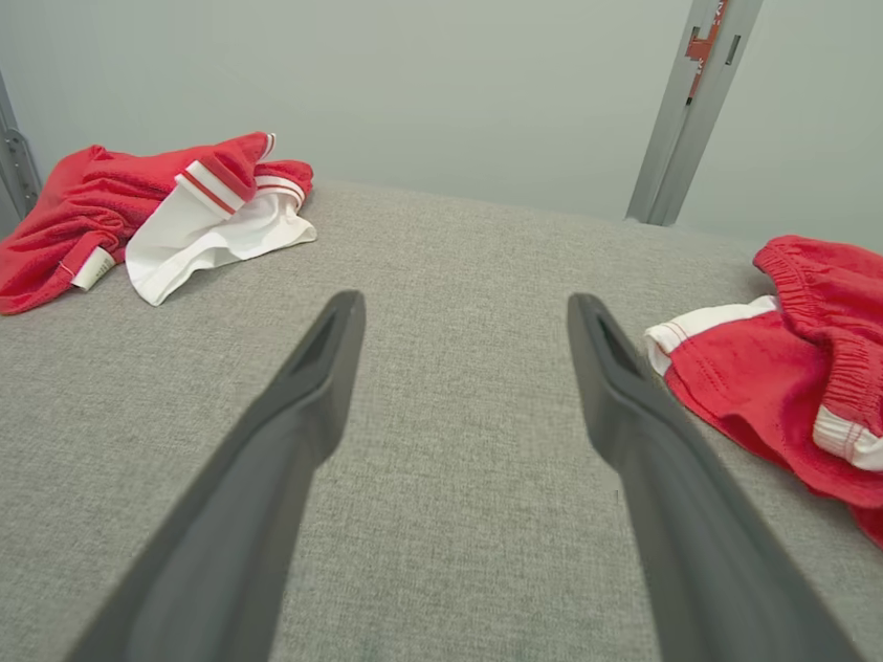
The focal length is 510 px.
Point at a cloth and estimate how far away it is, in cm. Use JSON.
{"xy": [224, 220], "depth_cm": 32.3}
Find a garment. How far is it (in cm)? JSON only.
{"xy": [857, 374], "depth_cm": 22.2}
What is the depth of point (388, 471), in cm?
21.2
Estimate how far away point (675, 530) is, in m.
0.061
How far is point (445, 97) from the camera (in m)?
0.691
